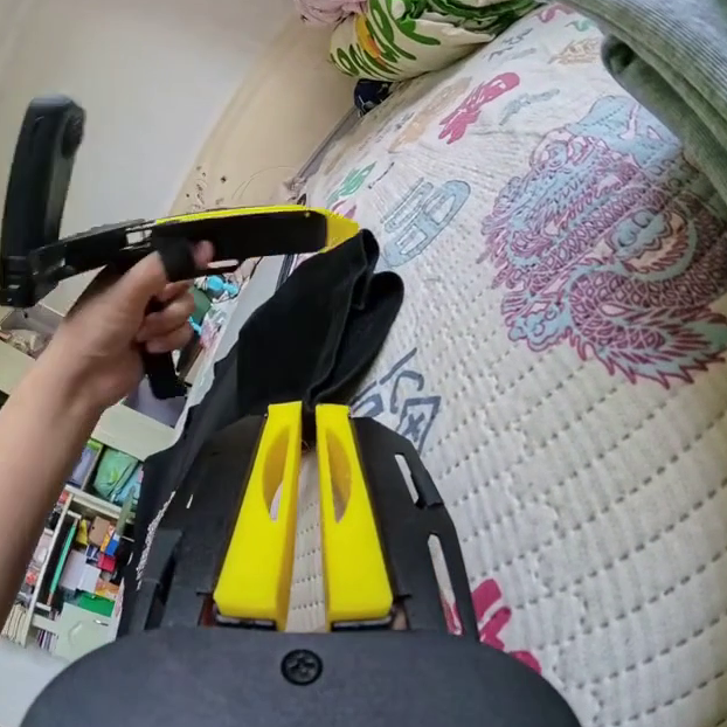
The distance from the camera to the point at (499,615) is 0.13 m.
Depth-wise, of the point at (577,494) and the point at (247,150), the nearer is the point at (577,494).
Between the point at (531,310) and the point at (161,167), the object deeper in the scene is the point at (161,167).
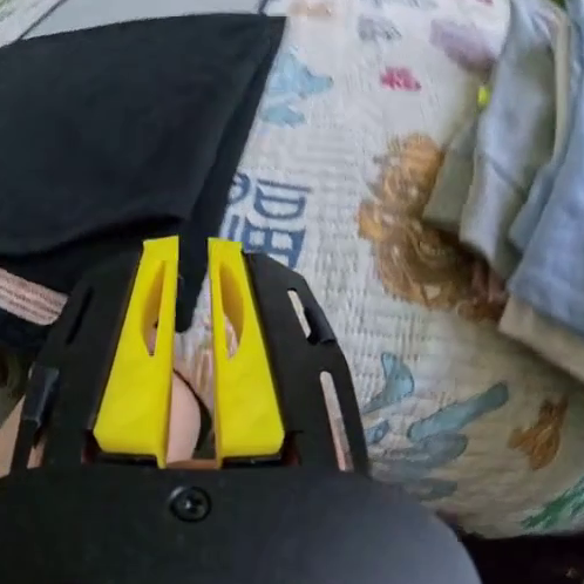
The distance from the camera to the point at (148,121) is 0.38 m.
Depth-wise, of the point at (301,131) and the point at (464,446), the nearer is the point at (464,446).
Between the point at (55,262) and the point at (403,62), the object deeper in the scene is the point at (403,62).
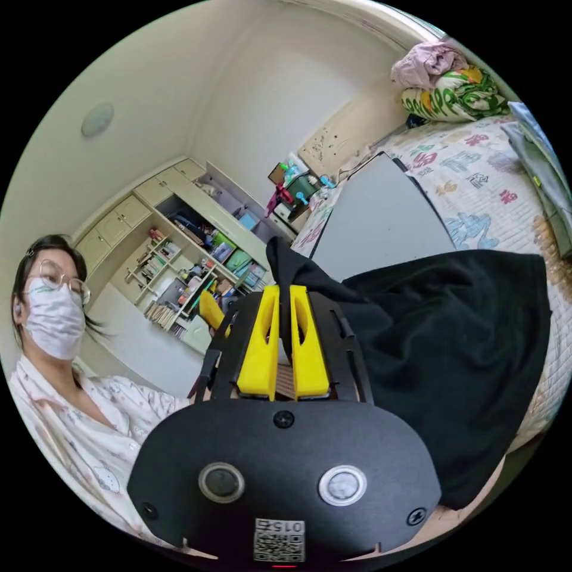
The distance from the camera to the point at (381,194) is 0.76 m.
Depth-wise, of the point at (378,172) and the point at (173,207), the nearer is the point at (378,172).
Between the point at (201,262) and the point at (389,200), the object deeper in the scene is the point at (201,262).
